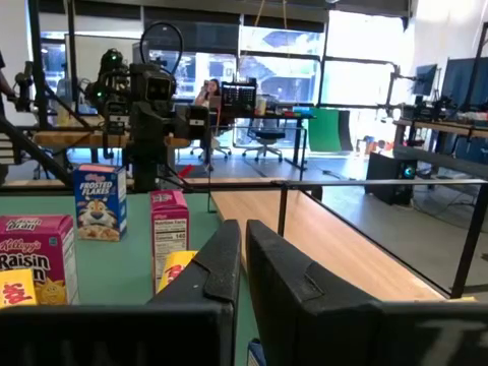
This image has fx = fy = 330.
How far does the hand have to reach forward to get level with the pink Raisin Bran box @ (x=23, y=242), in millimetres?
164 millimetres
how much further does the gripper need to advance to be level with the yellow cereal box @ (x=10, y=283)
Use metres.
0.087 metres
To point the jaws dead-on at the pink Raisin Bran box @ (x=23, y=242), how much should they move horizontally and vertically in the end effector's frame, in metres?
Left by 0.189 metres, then down by 0.103 metres
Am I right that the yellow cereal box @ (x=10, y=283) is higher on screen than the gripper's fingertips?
No
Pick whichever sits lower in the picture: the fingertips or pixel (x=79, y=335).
Pixel (x=79, y=335)
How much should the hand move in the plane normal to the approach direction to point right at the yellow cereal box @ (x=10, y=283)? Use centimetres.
Left by 15.2 centimetres, then down by 8.8 centimetres
